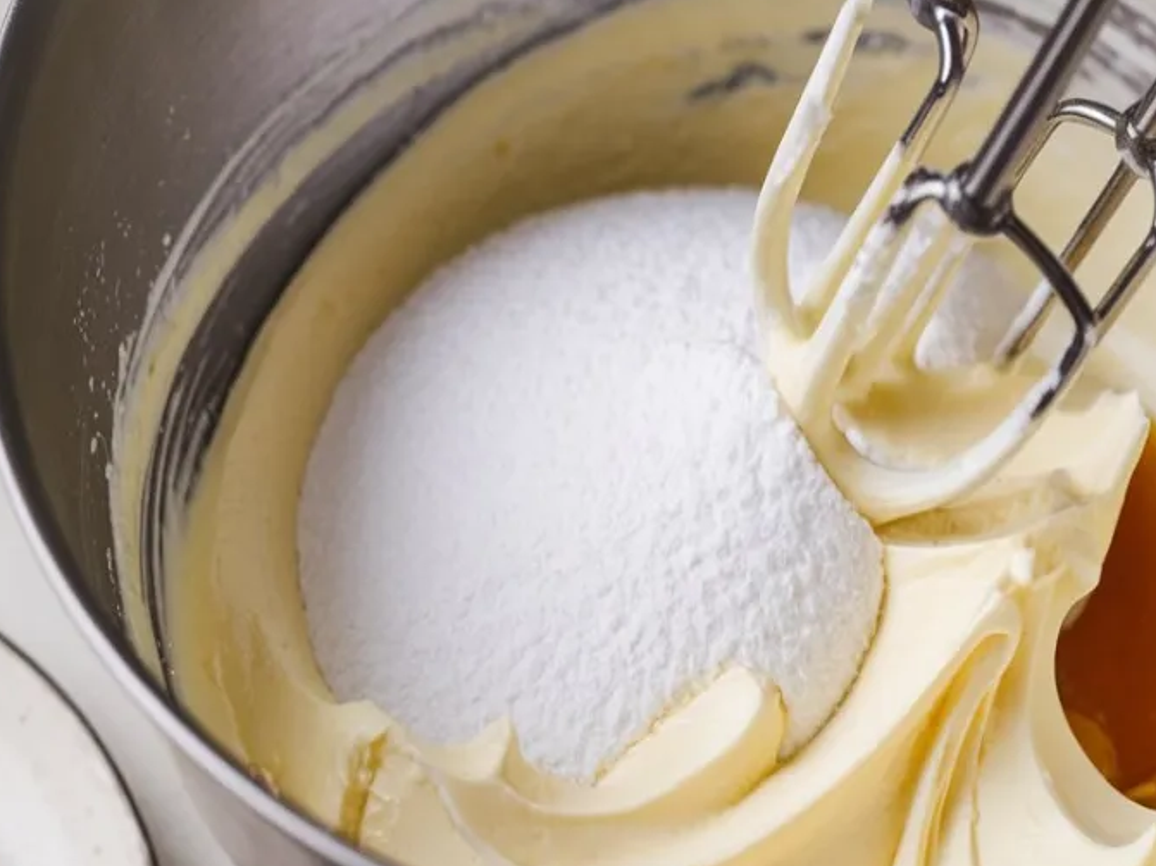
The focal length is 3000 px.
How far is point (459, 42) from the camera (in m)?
0.448
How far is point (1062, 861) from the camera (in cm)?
37.8
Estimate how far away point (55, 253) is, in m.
0.380
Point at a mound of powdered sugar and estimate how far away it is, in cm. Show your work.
Location: (584, 488)
Edge pixels: (324, 661), (1000, 290)
Size in the image = √((1000 - 324)² + (661 - 290)²) = 771 px
Real size ≈ 10.5 cm
Depth = focal length · real size / size in the image = 3000 · 10.5 / 771 = 40.9 cm
